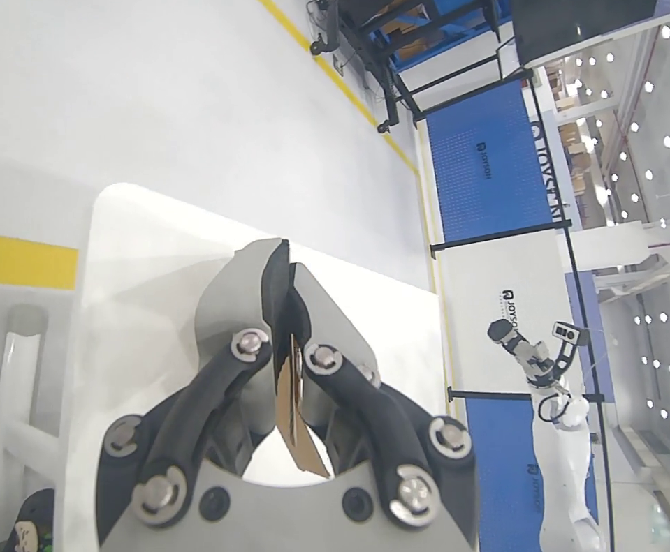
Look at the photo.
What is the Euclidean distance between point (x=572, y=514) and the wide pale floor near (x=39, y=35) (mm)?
1646
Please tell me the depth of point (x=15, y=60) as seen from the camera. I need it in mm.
633
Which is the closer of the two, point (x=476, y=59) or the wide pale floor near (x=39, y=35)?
wide pale floor near (x=39, y=35)
